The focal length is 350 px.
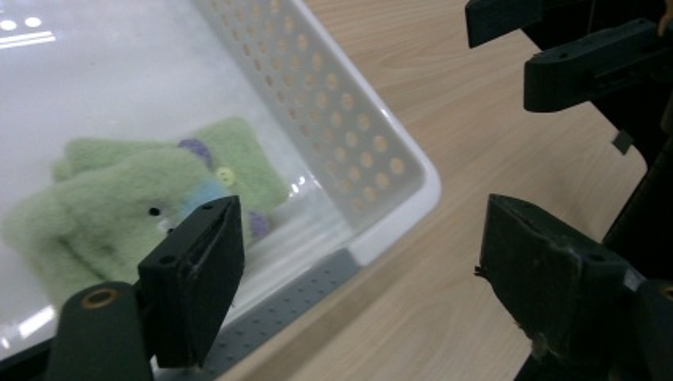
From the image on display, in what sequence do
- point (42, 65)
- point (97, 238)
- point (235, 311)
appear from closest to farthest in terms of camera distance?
1. point (97, 238)
2. point (235, 311)
3. point (42, 65)

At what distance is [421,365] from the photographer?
208 mm

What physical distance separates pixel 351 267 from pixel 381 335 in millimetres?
99

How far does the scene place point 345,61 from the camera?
183 millimetres

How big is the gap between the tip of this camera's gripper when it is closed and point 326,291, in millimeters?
32

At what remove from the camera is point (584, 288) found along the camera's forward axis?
6.1 centimetres

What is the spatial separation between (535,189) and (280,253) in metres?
0.252

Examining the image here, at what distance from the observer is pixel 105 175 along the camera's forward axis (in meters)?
0.135

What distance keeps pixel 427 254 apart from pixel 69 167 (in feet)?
0.703

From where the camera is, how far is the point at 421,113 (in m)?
0.316

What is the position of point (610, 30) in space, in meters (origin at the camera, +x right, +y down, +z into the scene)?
(0.101, -0.059, 0.126)

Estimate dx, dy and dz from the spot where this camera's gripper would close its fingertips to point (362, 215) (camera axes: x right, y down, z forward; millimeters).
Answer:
(7, 8, 103)

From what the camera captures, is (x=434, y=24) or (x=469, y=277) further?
(x=434, y=24)

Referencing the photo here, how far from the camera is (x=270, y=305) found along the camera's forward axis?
0.113 metres

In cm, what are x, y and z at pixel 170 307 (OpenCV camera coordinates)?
(-3.1, 2.2, 6.4)

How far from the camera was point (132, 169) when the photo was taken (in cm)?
14.0

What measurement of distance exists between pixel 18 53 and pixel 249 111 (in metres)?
0.137

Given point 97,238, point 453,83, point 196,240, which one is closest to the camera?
point 196,240

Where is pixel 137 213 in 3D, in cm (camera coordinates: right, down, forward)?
(-8.0, 0.9, 13.8)

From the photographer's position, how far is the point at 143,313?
2.52 inches

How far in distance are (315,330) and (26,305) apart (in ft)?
0.453

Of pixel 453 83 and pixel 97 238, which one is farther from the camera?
pixel 453 83

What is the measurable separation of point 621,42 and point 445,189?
16.9cm

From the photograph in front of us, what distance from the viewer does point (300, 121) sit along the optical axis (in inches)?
9.04

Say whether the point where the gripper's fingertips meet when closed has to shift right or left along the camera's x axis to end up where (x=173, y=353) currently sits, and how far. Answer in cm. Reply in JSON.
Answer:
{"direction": "left", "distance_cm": 4.1}

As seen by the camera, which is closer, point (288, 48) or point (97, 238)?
point (97, 238)

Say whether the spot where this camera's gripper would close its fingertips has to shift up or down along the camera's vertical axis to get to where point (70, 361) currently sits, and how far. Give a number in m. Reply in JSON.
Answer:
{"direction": "down", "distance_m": 0.017}
